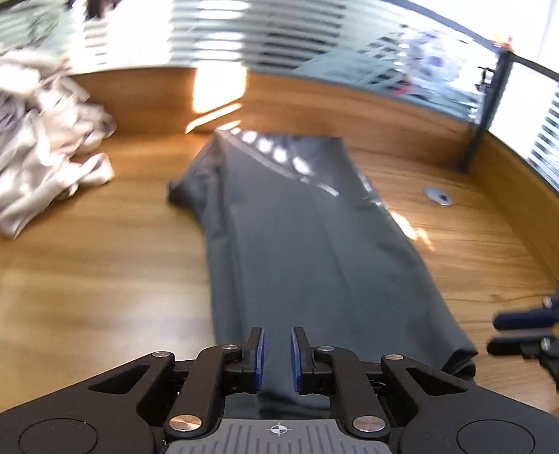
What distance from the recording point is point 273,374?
0.19 metres

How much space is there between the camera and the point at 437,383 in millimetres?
71

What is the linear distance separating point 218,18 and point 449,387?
585 mm

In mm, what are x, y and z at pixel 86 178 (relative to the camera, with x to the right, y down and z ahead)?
(-274, -75, 384)

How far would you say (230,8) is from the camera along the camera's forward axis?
0.45m

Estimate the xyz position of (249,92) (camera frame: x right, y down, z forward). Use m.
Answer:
(-0.056, -0.249, 0.540)

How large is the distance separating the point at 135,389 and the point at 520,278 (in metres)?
0.51

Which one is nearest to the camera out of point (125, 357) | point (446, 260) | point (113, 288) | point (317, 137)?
point (125, 357)

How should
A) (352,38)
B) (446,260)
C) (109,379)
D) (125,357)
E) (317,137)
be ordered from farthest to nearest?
1. (317,137)
2. (352,38)
3. (446,260)
4. (125,357)
5. (109,379)

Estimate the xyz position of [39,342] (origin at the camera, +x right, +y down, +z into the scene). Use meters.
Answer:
(-0.214, 0.097, 0.204)

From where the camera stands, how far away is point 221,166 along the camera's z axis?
43.8 cm

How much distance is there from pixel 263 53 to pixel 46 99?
39.2 centimetres

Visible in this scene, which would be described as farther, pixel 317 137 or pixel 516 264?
pixel 317 137

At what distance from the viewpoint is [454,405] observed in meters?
0.06

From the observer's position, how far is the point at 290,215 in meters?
0.38

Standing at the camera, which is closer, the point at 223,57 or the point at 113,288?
the point at 113,288

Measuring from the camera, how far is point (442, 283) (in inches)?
13.53

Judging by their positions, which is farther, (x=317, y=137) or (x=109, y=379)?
(x=317, y=137)

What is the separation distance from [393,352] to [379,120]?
46.6 centimetres

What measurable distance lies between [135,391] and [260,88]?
0.56 metres

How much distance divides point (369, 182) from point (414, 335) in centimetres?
31.1

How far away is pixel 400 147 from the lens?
599 millimetres

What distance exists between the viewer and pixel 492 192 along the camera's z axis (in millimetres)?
533
